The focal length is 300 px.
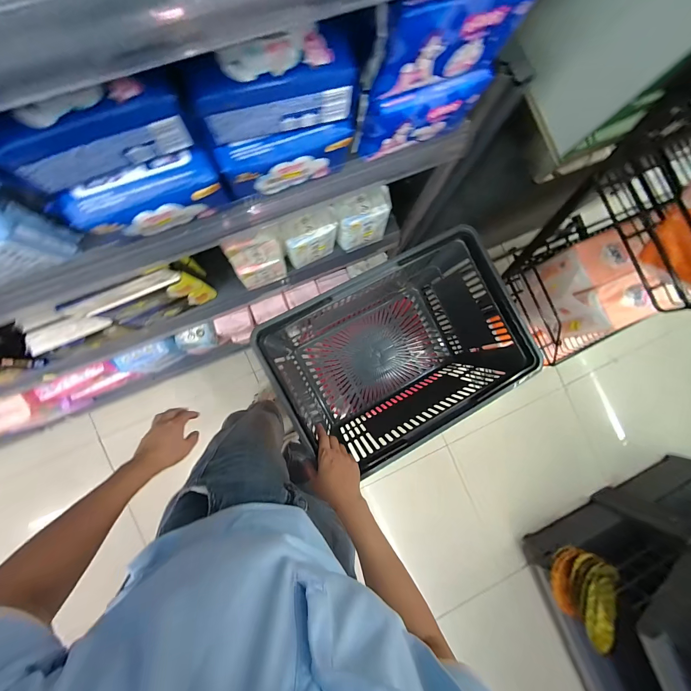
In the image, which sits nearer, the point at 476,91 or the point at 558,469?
the point at 476,91

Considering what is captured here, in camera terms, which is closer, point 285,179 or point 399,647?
point 399,647

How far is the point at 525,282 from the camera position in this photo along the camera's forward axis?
648 millimetres

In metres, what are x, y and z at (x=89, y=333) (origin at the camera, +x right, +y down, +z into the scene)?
(-0.490, -0.022, 0.576)

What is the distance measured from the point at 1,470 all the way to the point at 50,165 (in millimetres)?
1431

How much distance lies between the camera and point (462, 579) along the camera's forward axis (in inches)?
54.01

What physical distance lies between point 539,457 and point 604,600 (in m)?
0.43

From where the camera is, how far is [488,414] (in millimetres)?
1287

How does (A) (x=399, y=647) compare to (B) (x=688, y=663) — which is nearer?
(A) (x=399, y=647)

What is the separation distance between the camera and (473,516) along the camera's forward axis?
49.49 inches

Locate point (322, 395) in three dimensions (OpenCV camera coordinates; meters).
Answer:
(-0.057, 0.127, 0.765)

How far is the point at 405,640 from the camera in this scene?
0.849 feet

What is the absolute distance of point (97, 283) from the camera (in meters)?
0.43

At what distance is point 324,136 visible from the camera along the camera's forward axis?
1.040 feet

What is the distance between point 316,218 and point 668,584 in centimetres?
130.6

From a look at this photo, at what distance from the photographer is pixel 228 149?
0.30 meters

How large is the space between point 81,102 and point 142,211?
91mm

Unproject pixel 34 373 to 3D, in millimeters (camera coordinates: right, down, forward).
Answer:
(-674, 61, 653)

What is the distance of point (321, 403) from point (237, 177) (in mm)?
549

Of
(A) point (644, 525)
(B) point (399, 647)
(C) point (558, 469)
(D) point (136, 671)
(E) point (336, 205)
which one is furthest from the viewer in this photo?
(C) point (558, 469)

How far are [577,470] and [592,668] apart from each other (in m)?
0.59

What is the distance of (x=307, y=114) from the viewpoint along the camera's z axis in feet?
0.95

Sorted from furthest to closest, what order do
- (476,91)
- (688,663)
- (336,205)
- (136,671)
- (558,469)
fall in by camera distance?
1. (558,469)
2. (688,663)
3. (336,205)
4. (476,91)
5. (136,671)
